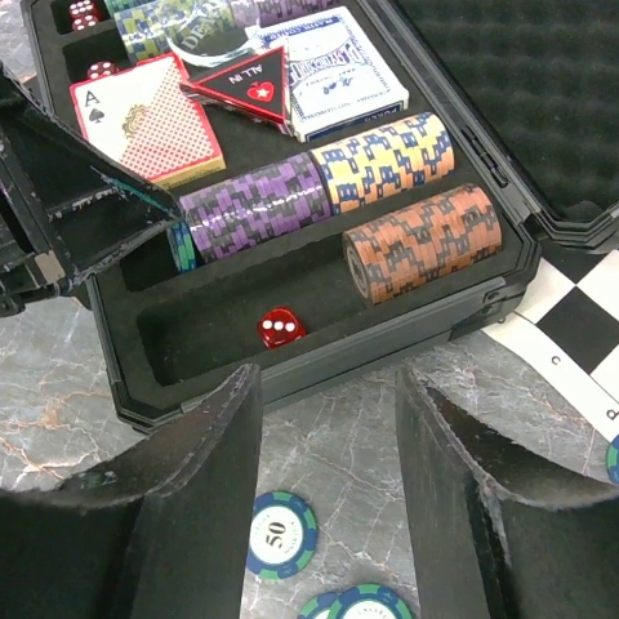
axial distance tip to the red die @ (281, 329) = 7.5cm.
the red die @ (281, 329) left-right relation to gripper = Left.
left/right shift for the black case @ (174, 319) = Left 7.7cm.
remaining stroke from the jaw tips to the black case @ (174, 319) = 8.8cm.
